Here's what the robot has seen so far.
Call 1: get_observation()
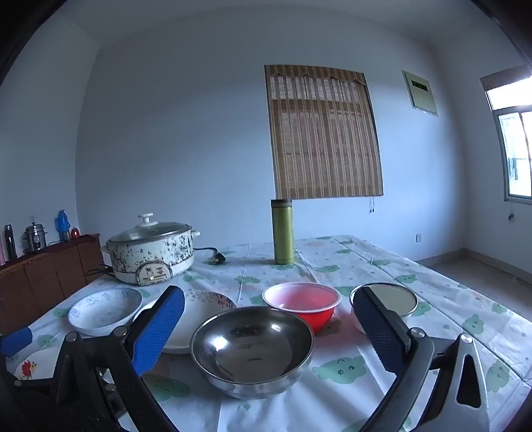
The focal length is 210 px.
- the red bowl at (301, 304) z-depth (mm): 326
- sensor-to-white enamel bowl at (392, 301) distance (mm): 271
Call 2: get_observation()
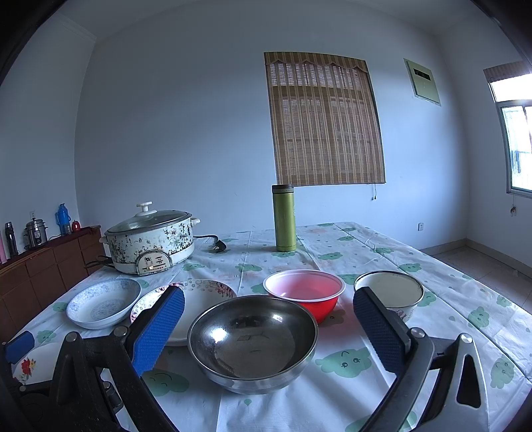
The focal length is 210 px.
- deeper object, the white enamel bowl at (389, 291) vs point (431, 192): point (431, 192)
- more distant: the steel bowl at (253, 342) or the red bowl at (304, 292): red bowl
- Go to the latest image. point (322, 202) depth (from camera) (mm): 1948
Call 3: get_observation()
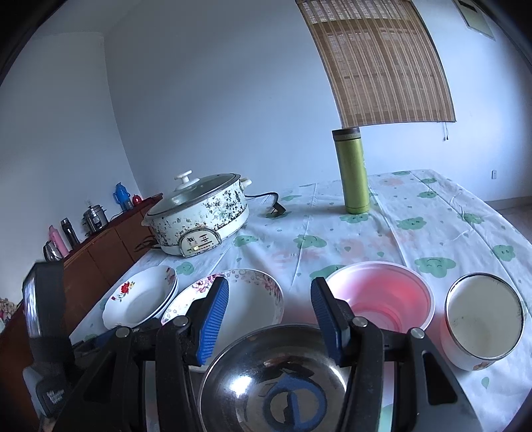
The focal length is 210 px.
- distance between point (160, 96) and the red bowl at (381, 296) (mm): 2522
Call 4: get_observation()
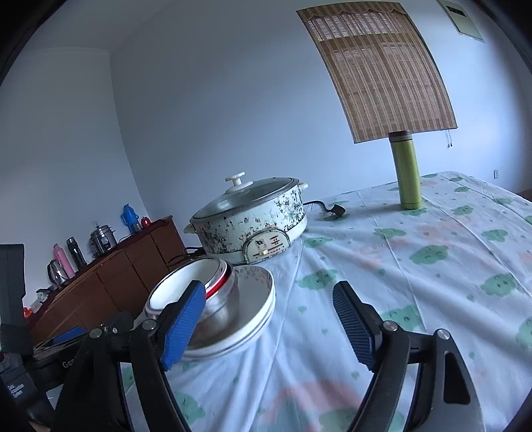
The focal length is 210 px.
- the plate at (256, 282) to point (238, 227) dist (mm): 135
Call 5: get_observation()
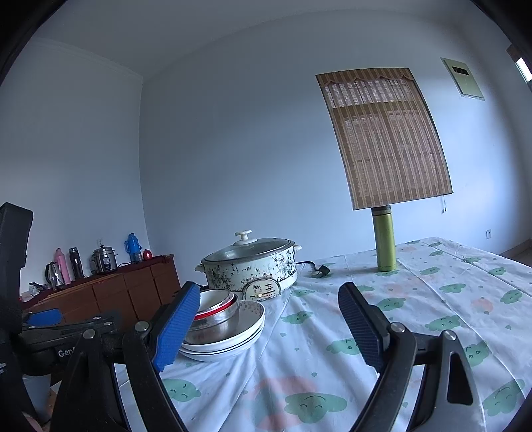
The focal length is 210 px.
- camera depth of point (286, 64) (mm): 1787
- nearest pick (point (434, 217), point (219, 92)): point (434, 217)
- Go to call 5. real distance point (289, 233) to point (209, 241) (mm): 896
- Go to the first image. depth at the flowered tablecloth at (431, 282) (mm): 337
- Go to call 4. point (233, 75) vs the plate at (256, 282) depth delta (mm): 1233
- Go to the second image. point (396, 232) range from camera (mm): 2010
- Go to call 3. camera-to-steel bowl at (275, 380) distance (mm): 141
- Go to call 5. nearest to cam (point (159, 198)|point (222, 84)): point (222, 84)
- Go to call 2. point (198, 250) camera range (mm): 632
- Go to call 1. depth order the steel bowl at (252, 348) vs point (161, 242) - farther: point (161, 242)
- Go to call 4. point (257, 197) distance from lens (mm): 415
